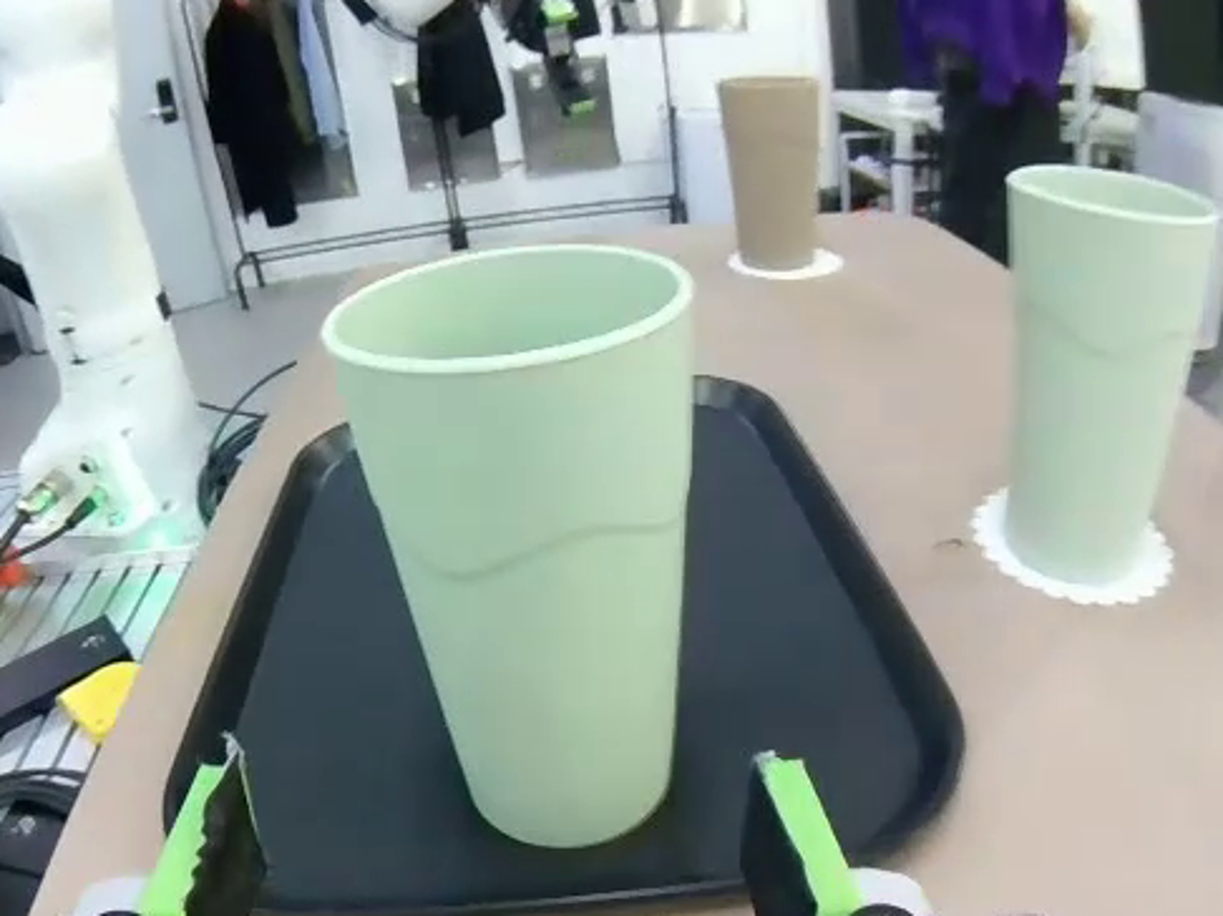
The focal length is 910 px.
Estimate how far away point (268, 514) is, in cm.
46.5
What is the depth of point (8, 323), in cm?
424.3
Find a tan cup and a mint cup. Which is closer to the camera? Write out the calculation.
Tan cup: pixel (771, 114), depth: about 63.5 cm
Mint cup: pixel (514, 381), depth: about 17.3 cm
Compare the depths: 17.3 < 63.5
Closer: mint cup
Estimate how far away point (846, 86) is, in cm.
377.7
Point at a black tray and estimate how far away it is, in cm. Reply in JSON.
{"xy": [806, 663], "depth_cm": 31.4}
